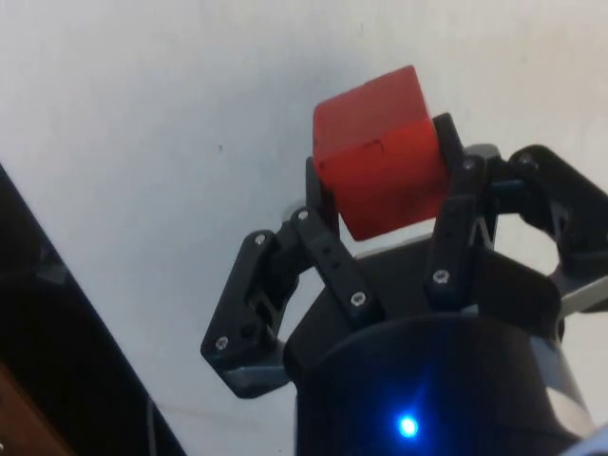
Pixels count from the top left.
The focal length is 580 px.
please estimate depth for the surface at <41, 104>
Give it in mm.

~415 mm

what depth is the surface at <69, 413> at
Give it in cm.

~77.2 cm

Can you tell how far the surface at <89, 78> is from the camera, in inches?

~15.7 in

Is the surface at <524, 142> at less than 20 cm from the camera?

no

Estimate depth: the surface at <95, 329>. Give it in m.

~0.609 m

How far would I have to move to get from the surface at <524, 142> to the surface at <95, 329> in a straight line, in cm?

~45.5 cm

